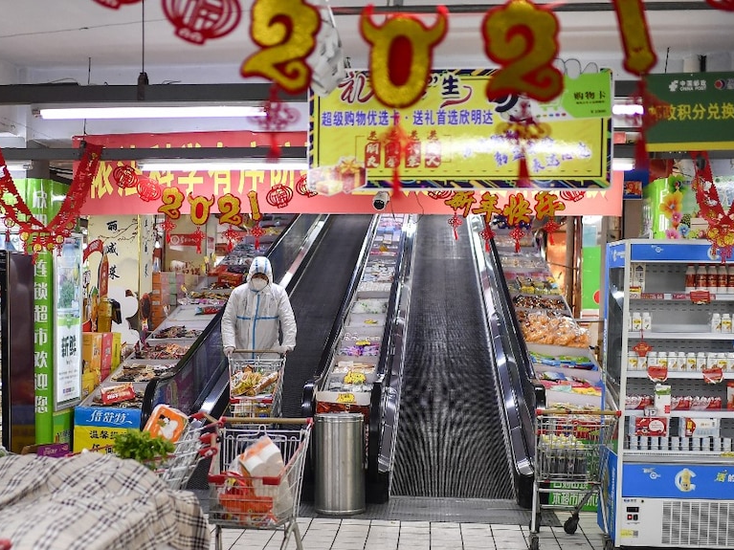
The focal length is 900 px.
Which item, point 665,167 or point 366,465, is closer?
point 366,465

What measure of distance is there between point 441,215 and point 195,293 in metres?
8.51

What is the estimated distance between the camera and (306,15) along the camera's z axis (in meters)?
3.39

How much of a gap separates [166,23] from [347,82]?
3226mm

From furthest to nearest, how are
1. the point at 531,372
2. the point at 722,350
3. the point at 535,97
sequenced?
the point at 531,372 → the point at 722,350 → the point at 535,97

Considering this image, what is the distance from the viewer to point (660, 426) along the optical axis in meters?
7.48

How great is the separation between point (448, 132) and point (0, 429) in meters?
6.34

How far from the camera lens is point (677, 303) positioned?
7.82 m

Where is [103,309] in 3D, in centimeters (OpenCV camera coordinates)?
(-423, 55, 1438)

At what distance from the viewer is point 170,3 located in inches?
121

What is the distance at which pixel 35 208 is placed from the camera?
1051cm

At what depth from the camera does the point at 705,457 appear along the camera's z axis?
739 centimetres

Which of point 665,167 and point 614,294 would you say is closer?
point 614,294

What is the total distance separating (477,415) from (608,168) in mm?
5227

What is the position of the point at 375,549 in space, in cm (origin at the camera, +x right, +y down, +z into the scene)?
(7, 221, 721)

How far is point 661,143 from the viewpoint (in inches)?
251

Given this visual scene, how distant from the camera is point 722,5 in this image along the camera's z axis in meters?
2.99

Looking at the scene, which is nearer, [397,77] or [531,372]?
[397,77]

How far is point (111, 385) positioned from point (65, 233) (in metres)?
2.15

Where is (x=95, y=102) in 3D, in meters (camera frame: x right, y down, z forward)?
(-2.25, -1.42, 7.41)

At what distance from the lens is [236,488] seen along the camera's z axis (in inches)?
207

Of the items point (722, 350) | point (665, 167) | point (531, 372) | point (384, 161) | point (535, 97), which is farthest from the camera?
point (665, 167)

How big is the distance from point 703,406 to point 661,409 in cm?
43
